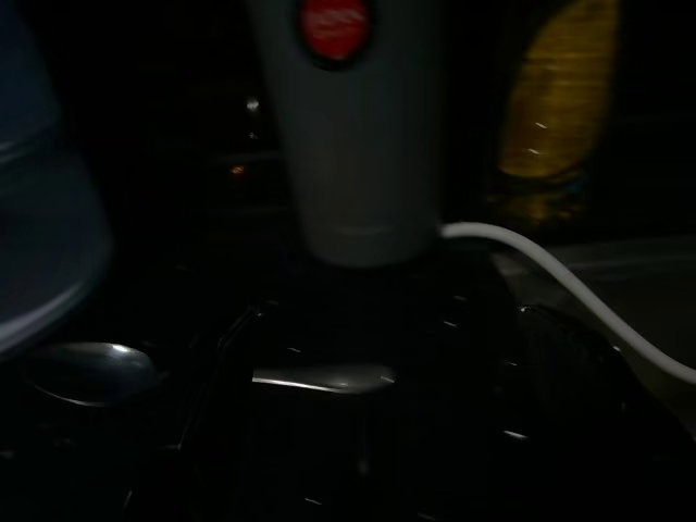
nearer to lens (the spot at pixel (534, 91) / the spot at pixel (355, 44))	the spot at pixel (355, 44)
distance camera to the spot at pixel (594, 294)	333 millimeters
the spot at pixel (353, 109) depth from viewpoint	250 millimeters
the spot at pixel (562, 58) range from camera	310 millimeters
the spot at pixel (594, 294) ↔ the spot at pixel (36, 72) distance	422 millimeters
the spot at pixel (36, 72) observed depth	288 millimeters
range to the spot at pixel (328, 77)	239 millimeters
